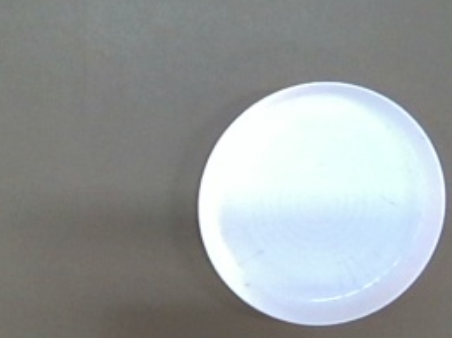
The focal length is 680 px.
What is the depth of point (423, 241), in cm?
51.3
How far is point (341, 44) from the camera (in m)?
0.497
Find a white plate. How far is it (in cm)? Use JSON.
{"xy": [323, 187], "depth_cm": 51.2}
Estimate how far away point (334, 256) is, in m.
0.522
